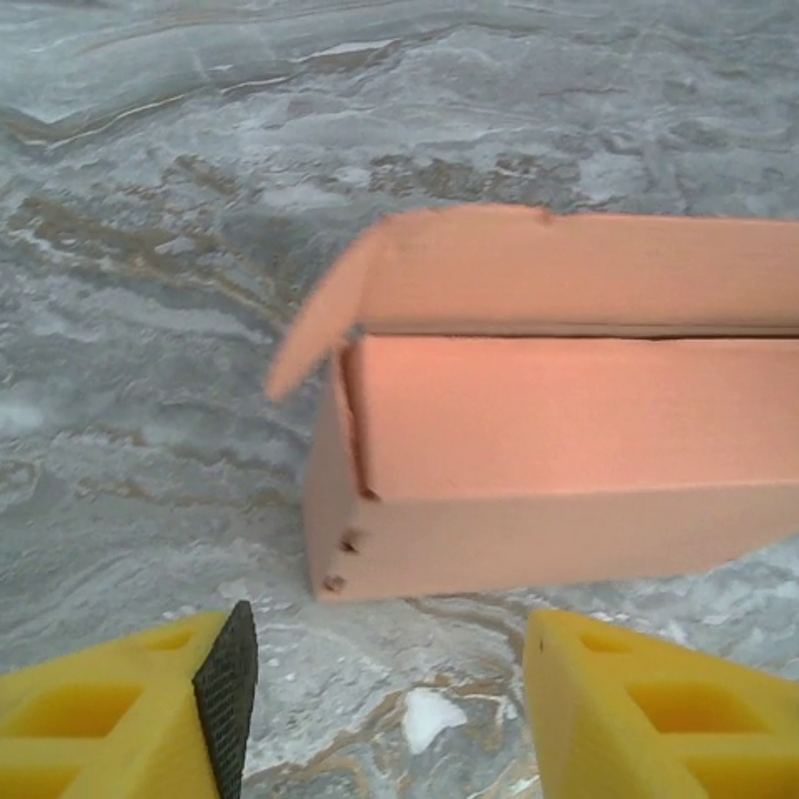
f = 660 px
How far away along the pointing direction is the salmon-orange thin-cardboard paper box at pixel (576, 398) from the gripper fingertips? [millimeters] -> 69 millimeters
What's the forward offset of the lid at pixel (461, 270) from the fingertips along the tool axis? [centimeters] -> 7.1 centimeters
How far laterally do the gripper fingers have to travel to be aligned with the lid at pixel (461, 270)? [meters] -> right 0.016 meters
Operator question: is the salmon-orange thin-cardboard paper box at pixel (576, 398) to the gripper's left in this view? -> nope
